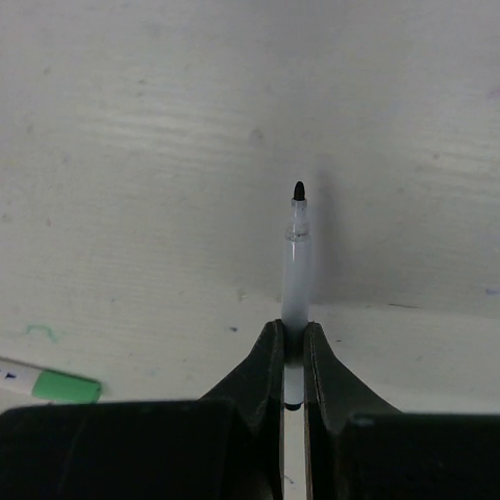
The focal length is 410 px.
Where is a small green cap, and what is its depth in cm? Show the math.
Pixel: (54, 385)
Edges: (35, 382), (98, 396)
Size in the image = sqrt((98 - 35)^2 + (396 - 382)^2) = 65 px
Actual size: about 3.2 cm
Distance = focal length * actual size / size in the image = 410 * 3.2 / 65 = 20.2 cm
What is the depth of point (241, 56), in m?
0.12
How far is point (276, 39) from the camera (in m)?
0.11
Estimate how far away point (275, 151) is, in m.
0.13
